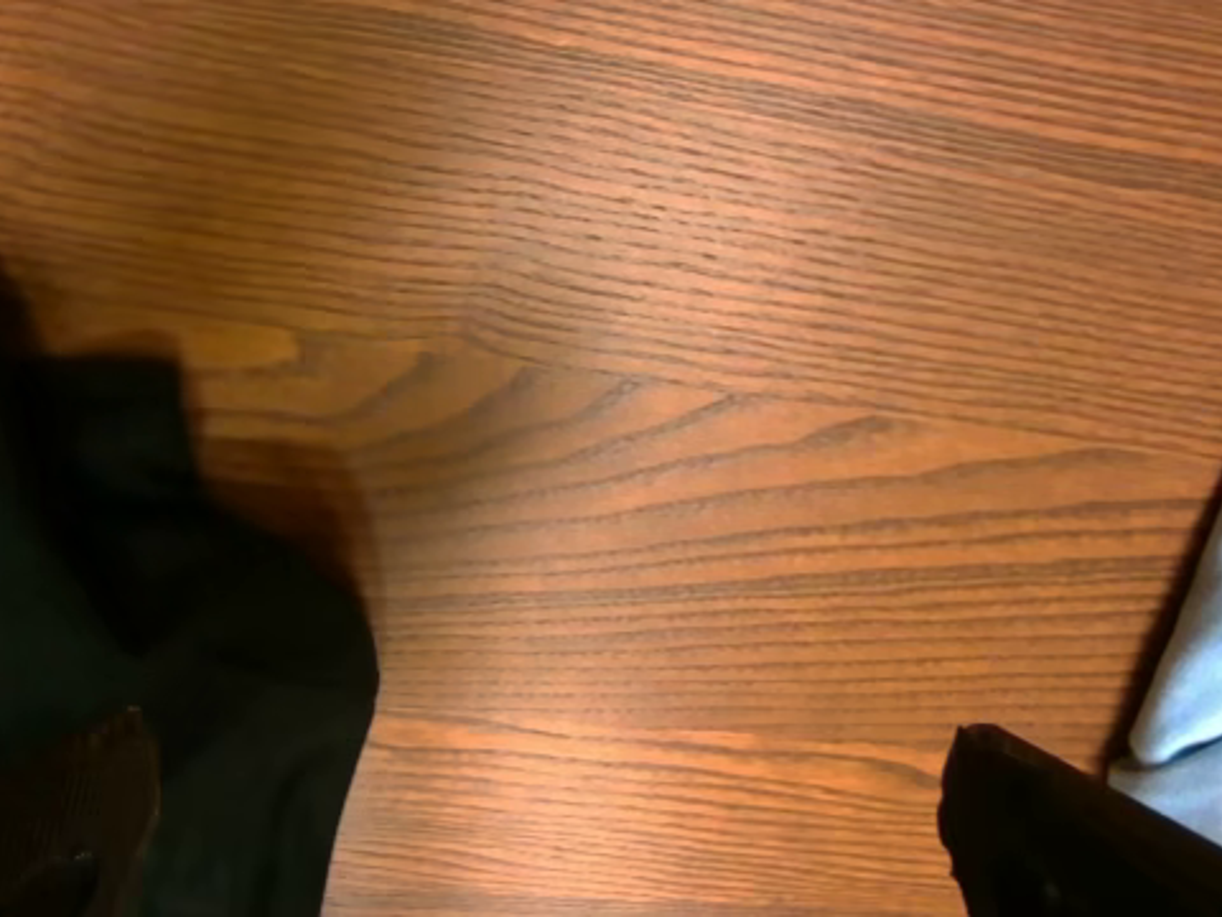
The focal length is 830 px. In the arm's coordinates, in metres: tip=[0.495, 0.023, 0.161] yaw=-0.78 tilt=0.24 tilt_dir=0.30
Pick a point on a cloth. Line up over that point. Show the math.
Cloth: pixel (3, 584)
Going straight down, the gripper lands at: (486, 440)
Offset right in the picture ≈ -0.136 m
Offset up in the picture ≈ -0.035 m
Picture right, in the arm's axes = (cos(yaw), sin(yaw)) = (cos(-0.78), sin(-0.78)) = (0.711, -0.703)
Picture up, in the arm's axes = (-sin(yaw), cos(yaw)) = (0.703, 0.711)
Move = offset right × picture right + offset up × picture up = -0.136 × (0.711, -0.703) + (-0.035) × (0.703, 0.711) = (-0.121, 0.071) m
Target = tip + move = (0.495, 0.023) + (-0.121, 0.071) = (0.374, 0.094) m
Distance to move = √((-0.121)² + 0.071²) = 0.140 m
Lined up before the move (within 0.02 m)? 0.140 ≥ 0.02, so no
